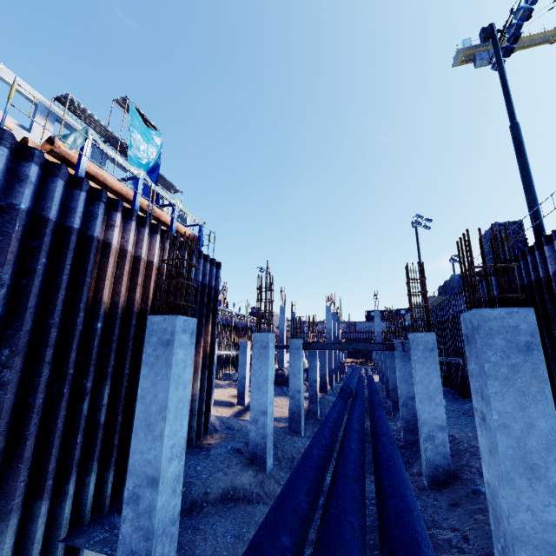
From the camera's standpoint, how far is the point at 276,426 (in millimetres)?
16375

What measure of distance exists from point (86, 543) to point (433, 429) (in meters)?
8.21

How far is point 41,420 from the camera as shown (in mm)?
5375

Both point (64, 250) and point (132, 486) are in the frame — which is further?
point (64, 250)

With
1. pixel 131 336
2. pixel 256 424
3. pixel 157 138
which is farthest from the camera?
pixel 157 138

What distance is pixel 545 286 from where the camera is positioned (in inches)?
360

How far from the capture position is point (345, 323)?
194 ft

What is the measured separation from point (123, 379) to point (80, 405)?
3.73ft

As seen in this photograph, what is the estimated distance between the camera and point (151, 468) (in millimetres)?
4227

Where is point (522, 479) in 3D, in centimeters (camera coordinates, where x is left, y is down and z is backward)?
(-264, 217, -300)

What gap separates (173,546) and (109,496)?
10.8ft

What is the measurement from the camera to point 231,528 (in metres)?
5.88

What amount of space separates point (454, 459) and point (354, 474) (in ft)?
17.3

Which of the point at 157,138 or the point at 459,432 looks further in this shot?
the point at 157,138

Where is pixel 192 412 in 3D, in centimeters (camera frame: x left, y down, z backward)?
(305, 479, -992)

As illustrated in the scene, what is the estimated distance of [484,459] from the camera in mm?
3508

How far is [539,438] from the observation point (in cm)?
304

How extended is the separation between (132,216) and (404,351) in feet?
37.4

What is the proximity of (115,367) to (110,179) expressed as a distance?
5.27 metres

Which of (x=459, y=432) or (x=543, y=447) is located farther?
(x=459, y=432)

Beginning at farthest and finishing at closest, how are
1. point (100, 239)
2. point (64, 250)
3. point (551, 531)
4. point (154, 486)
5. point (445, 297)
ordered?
point (445, 297)
point (100, 239)
point (64, 250)
point (154, 486)
point (551, 531)

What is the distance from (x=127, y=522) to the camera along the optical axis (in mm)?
4129

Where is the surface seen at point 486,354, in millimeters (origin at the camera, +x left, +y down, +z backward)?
(-2531, 921, -3367)
